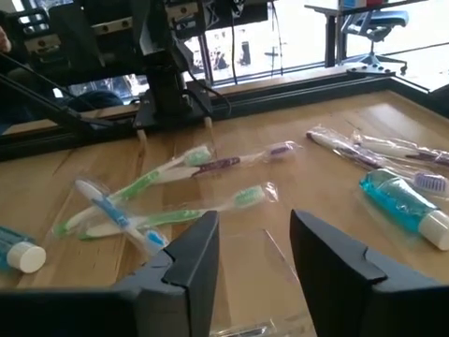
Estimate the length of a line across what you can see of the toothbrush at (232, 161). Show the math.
True size ≈ 17.7 cm
Edges: (157, 180), (297, 146)
Size in the image = √((297 - 157)² + (180 - 146)²) = 144 px
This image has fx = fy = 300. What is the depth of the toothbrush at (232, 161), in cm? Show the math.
Distance from the camera = focal length × true size / size in the image = 300 × 17.7 / 144 = 36.9 cm
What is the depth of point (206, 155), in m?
0.376
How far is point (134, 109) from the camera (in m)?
0.576
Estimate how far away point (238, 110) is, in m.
0.498
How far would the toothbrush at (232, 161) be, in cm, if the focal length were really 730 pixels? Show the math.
Distance from the camera = focal length × true size / size in the image = 730 × 17.7 / 144 = 89.7 cm
